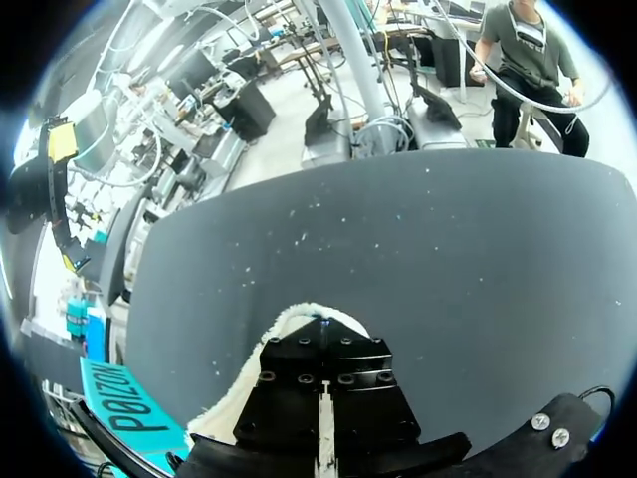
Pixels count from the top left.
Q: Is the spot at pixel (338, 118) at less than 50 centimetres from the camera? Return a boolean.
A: false
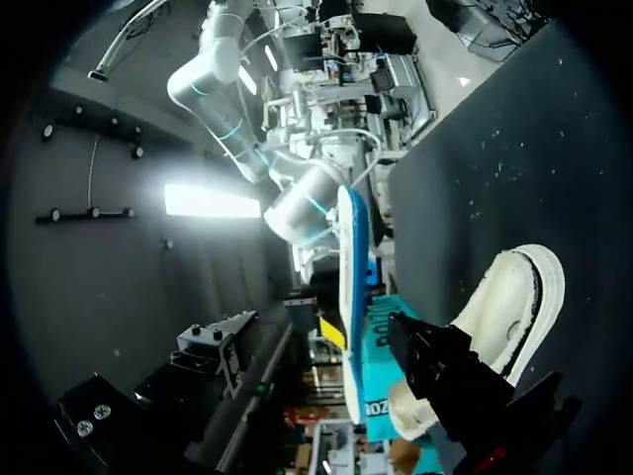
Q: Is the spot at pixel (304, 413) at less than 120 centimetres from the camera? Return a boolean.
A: false
